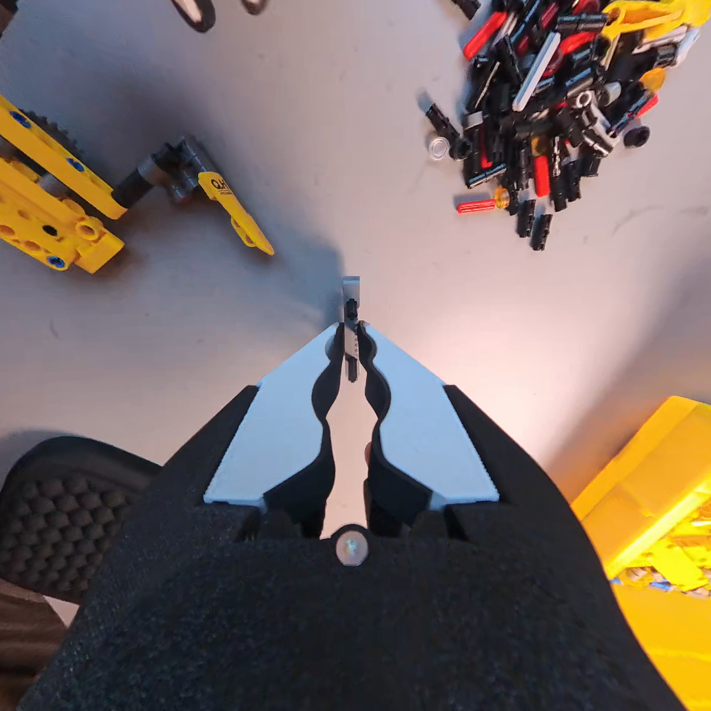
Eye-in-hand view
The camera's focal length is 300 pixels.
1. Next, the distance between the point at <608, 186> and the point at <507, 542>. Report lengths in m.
0.162 metres
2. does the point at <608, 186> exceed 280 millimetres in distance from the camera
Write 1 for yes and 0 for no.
0
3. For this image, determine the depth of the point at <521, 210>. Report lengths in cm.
13.7 centimetres
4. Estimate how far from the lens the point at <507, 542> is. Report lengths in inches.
2.2 inches
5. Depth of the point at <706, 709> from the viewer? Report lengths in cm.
21.1 centimetres
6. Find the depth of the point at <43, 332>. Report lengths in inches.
6.5 inches
